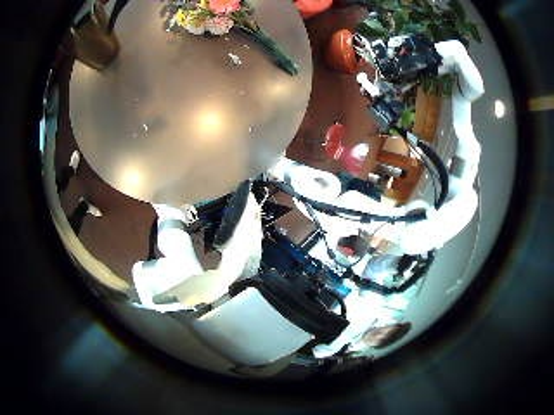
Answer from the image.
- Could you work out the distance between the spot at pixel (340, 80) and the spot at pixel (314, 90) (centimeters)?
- Approximately 85.2 cm
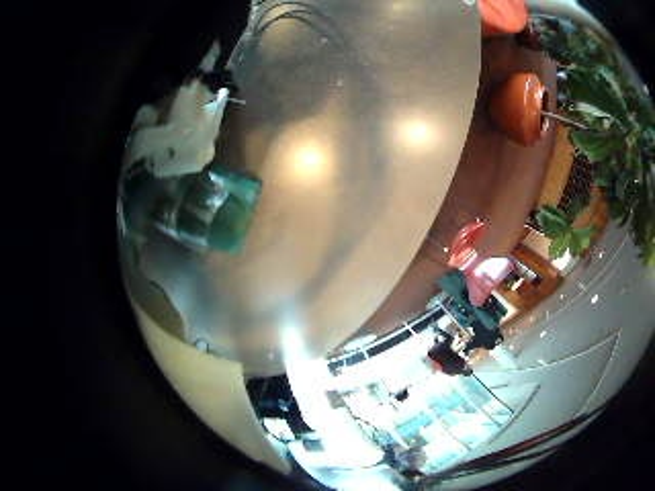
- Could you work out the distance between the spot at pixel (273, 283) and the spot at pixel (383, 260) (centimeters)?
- Approximately 8.1 cm
